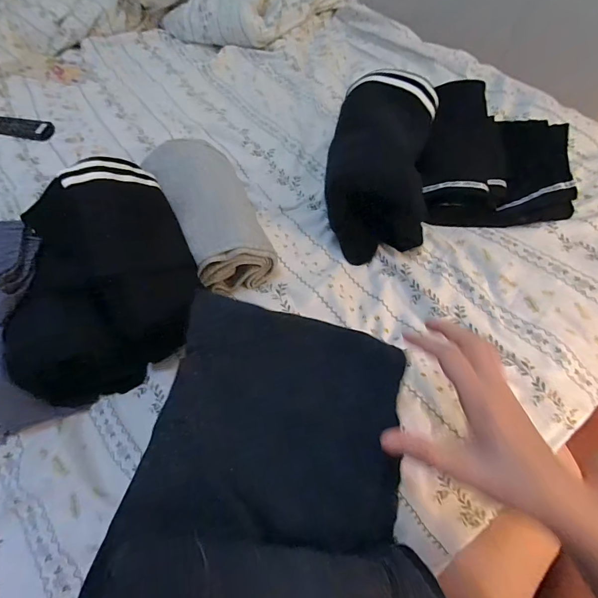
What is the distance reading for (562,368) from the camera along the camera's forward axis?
15.99 inches

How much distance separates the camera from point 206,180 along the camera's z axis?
500 mm

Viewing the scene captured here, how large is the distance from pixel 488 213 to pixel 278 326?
0.387m

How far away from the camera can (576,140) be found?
59.7cm

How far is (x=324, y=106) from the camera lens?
687 millimetres

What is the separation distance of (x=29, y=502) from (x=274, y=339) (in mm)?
299

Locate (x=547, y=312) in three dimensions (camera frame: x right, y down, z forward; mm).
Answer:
(314, 17, 436)

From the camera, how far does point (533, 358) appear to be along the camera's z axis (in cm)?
40.6

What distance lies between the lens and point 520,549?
36.7 cm

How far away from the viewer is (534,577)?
0.361 metres

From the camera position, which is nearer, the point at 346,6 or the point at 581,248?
the point at 581,248

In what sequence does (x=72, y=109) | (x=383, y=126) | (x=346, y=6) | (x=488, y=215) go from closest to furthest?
1. (x=383, y=126)
2. (x=488, y=215)
3. (x=72, y=109)
4. (x=346, y=6)

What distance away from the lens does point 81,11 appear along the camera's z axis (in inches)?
33.64

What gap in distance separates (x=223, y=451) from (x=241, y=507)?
46mm

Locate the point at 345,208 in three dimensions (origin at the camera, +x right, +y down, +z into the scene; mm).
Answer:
(63, -123, 475)

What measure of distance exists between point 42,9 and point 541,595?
4.575 ft

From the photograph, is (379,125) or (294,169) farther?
(294,169)

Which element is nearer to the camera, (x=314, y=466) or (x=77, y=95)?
(x=314, y=466)

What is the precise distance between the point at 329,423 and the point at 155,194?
36.8 centimetres

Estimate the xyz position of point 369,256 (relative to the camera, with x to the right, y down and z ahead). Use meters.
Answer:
(0.103, -0.062, 0.508)

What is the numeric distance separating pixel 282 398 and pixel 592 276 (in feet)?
1.431

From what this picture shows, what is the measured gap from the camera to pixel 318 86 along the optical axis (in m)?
0.729

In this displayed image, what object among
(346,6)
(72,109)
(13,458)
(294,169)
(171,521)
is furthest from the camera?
(346,6)
